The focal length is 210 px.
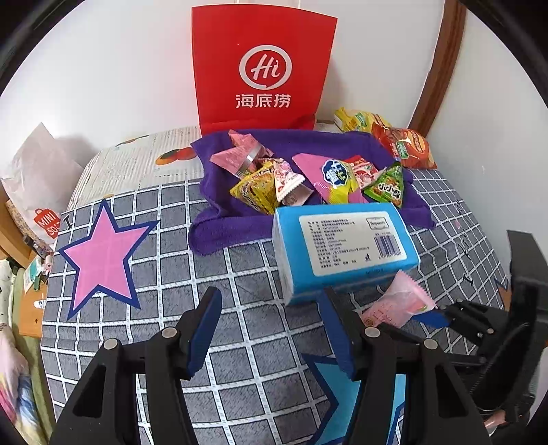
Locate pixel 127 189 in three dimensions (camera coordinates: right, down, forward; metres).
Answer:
(-0.236, -0.081, 0.284)

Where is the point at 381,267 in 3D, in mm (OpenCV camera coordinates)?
(110, 29, 186)

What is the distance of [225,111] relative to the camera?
31.2cm

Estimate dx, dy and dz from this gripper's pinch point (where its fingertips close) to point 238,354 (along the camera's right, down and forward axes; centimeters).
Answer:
(-3.0, 7.8, 5.1)

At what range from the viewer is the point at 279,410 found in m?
0.148

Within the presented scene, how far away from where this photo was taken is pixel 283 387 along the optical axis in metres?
0.163

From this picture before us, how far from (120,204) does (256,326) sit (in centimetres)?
26.6

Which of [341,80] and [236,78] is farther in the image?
[341,80]

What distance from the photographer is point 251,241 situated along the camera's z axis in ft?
0.833

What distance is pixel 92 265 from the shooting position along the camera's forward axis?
20.9 centimetres

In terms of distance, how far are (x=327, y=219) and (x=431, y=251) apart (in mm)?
221

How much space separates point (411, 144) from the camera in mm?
376

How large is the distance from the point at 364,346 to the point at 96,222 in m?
0.357

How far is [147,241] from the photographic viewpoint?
9.43 inches

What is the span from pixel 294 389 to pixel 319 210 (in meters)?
0.183

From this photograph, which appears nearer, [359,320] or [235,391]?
[359,320]

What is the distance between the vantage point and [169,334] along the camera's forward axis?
0.072m

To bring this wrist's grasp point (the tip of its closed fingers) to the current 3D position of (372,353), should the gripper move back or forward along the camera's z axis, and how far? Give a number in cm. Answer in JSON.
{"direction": "back", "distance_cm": 6.8}

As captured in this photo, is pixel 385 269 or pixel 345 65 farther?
pixel 345 65

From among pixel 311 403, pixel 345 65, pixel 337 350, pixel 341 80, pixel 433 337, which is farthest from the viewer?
pixel 341 80

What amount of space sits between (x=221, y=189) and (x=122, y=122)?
0.343m

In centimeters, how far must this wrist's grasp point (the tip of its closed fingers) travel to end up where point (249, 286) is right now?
9.6

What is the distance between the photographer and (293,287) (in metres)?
0.175

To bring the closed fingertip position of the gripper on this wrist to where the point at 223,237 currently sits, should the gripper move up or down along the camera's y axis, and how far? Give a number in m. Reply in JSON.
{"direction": "up", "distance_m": 0.036}

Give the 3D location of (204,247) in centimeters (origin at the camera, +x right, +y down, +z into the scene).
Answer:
(-7.5, 1.1, 23.4)

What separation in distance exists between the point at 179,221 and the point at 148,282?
0.296 feet

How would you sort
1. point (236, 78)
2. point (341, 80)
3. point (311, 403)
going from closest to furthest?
point (311, 403)
point (236, 78)
point (341, 80)
